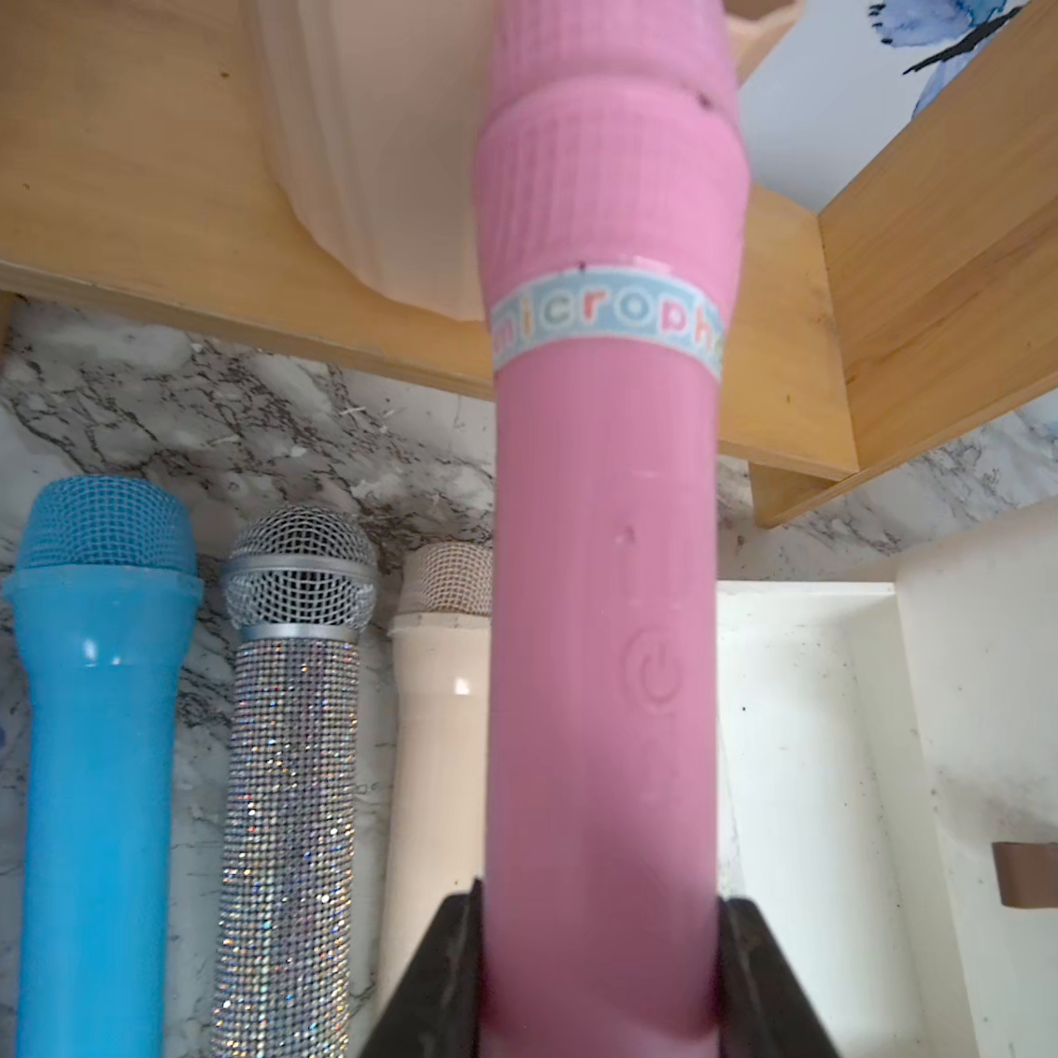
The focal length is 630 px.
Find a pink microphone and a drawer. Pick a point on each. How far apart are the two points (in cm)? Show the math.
Pink microphone: at (603, 585), depth ≈ 7.7 cm
Drawer: at (799, 775), depth ≈ 34.2 cm
Offset in the image plane ≈ 15.2 cm
Depth offset = 34.2 − 7.7 = 26.5 cm
Total distance = √(offset in the image plane² + depth offset²) = √(15.2² + 26.5²) = 30.5 cm
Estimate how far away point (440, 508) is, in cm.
28.5
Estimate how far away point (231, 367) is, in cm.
25.6
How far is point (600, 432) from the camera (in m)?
0.078
